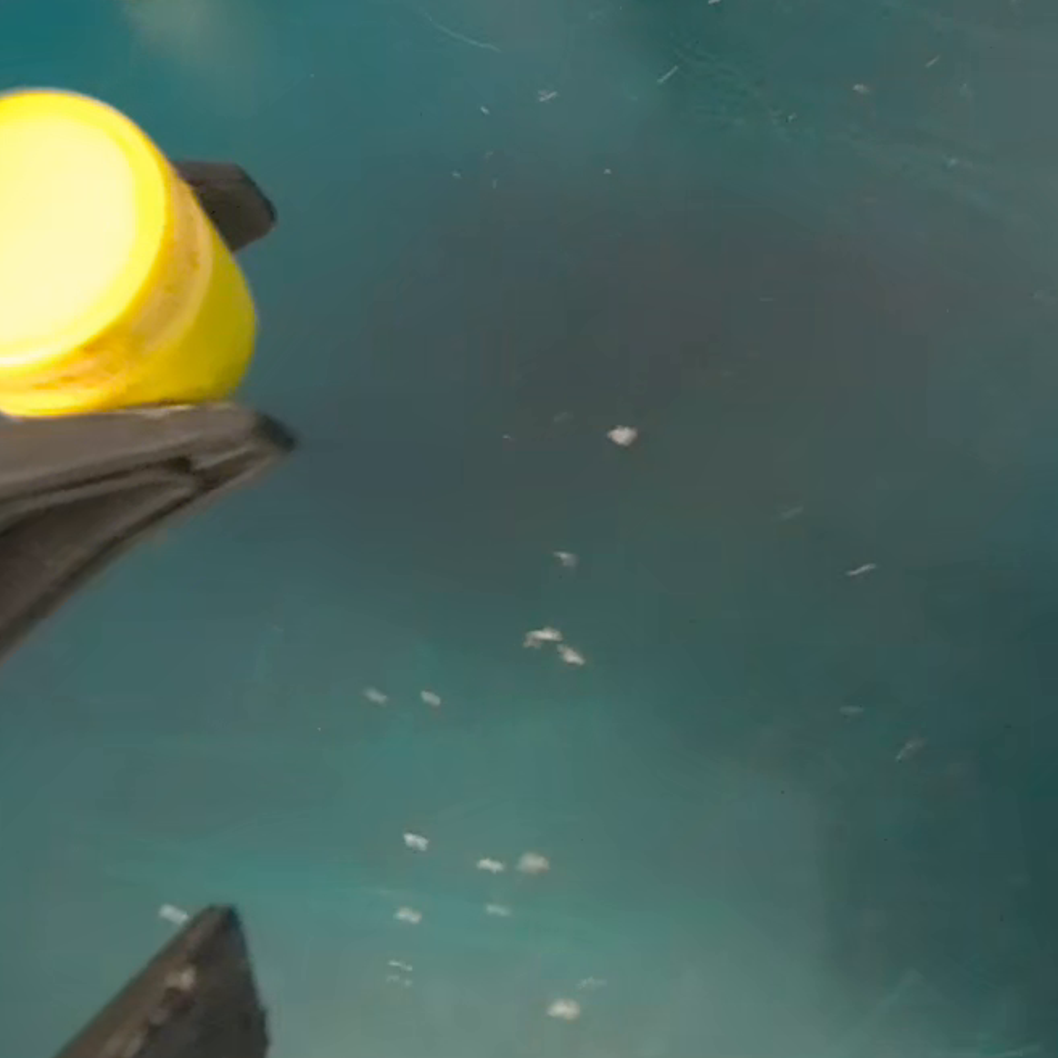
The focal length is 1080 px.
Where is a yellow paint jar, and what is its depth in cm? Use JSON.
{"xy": [42, 253], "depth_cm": 11.9}
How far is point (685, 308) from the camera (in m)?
0.352
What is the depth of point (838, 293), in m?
0.338
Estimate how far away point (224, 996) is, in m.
0.091
